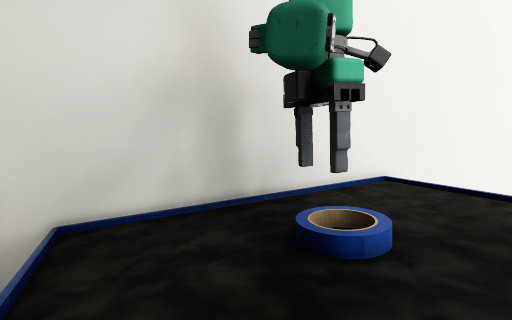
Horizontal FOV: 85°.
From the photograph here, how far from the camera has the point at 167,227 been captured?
1.362ft

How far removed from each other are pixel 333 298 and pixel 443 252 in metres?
0.153

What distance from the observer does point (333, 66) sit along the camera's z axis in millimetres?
304

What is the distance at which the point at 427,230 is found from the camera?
1.171 ft

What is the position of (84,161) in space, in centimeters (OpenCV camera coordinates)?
(-26.0, 0.2, 42.3)

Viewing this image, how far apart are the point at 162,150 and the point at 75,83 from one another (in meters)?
0.156

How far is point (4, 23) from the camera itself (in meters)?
0.372

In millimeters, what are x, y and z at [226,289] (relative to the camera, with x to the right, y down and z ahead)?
(-26, 114, 246)

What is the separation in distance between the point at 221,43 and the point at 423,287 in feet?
1.495

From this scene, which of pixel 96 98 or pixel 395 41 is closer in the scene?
pixel 96 98

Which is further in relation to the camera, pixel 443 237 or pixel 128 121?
pixel 128 121

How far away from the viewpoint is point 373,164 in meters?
0.675

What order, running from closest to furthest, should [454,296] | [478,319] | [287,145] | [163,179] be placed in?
[478,319], [454,296], [163,179], [287,145]

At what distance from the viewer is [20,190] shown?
1.291 feet

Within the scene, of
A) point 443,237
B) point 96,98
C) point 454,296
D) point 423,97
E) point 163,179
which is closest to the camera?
point 454,296

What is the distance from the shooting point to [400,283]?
243 millimetres

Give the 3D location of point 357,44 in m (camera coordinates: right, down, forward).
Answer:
(0.227, -0.258, 0.625)

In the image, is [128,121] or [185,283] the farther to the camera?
[128,121]

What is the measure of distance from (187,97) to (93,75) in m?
0.141

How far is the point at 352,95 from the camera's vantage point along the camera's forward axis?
1.087 feet

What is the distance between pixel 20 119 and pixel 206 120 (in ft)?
0.861

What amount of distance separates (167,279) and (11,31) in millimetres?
392

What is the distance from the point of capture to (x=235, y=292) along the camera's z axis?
0.241 m
